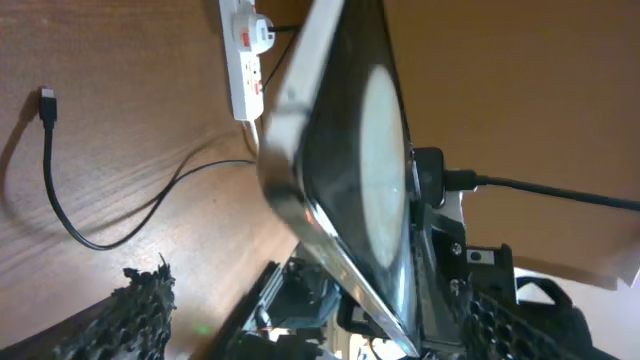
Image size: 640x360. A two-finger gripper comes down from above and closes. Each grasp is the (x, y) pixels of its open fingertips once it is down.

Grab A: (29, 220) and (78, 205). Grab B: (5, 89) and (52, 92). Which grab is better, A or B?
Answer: A

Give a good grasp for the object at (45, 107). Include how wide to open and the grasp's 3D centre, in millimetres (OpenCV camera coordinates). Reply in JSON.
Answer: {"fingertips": [[22, 177], [63, 173]], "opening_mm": 30, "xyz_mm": [-225, -4, 261]}

